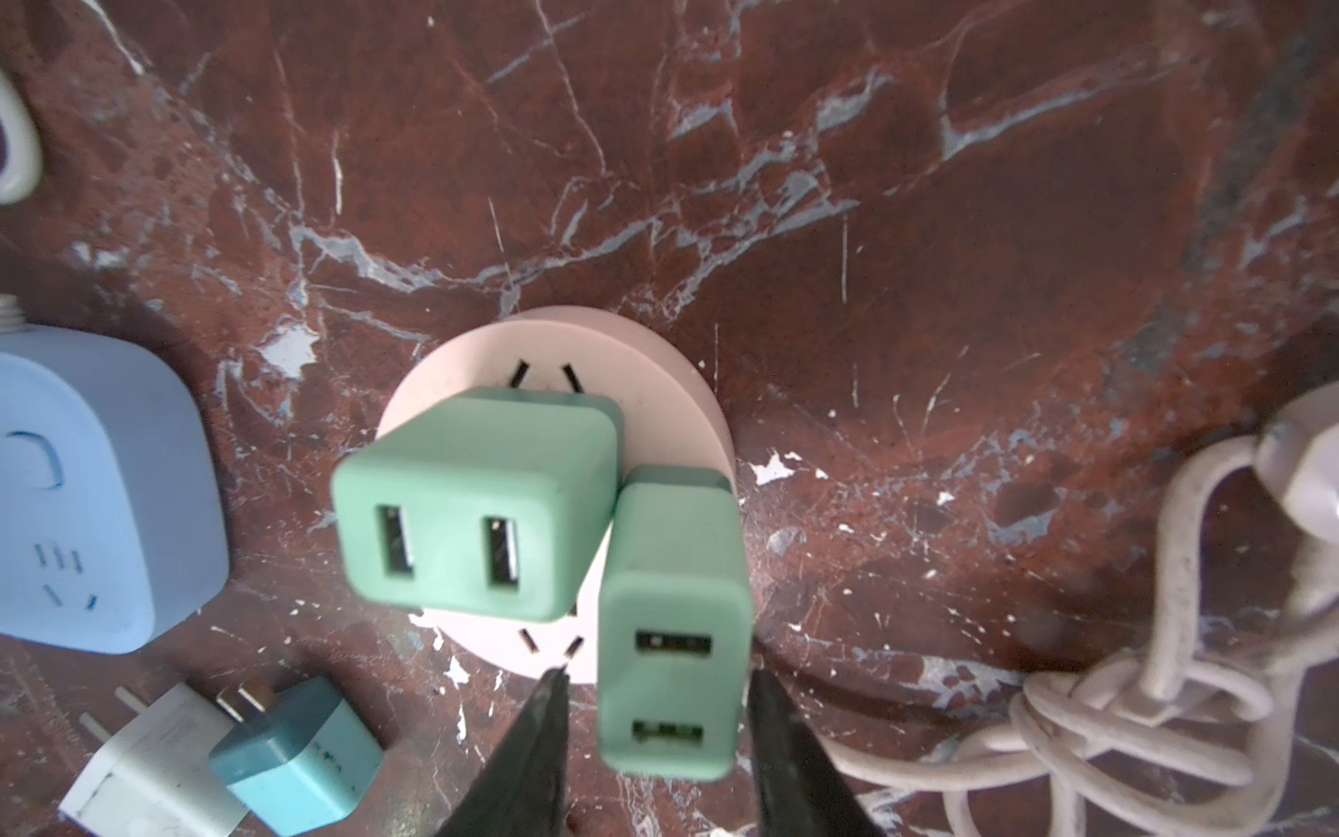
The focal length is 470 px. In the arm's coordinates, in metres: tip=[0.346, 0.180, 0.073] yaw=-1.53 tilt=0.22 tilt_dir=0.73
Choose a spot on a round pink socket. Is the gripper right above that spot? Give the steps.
Round pink socket: pixel (653, 363)
Going straight down, the gripper lands at: (646, 691)
Offset right in the image ≈ -0.004 m
Offset up in the image ≈ 0.055 m
Image right, in the arm's axes = (cos(yaw), sin(yaw)) = (cos(-1.53), sin(-1.53)) = (0.041, -0.999)
Image up, in the arm's axes = (-sin(yaw), cos(yaw)) = (0.999, 0.041)
Move = offset right · image right + offset up · image up = -0.004 · (0.041, -0.999) + 0.055 · (0.999, 0.041) = (0.055, 0.006) m
New position = tip + move = (0.346, 0.180) + (0.055, 0.006) = (0.401, 0.186) m
Distance to move = √(0.055² + 0.006²) = 0.055 m
Lined up (within 0.02 m)? 0.055 ≥ 0.02, so no
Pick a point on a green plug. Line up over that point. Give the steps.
Green plug: pixel (674, 630)
Going straight down, the gripper lands at: (646, 691)
Offset right in the image ≈ 0.006 m
Offset up in the image ≈ 0.023 m
Image right, in the arm's axes = (cos(yaw), sin(yaw)) = (cos(-1.53), sin(-1.53)) = (0.041, -0.999)
Image up, in the arm's axes = (-sin(yaw), cos(yaw)) = (0.999, 0.041)
Move = offset right · image right + offset up · image up = 0.006 · (0.041, -0.999) + 0.023 · (0.999, 0.041) = (0.023, -0.005) m
New position = tip + move = (0.346, 0.180) + (0.023, -0.005) = (0.369, 0.175) m
Distance to move = √(0.023² + (-0.005)²) = 0.024 m
Lined up before moving (within 0.02 m)? 0.024 ≥ 0.02, so no
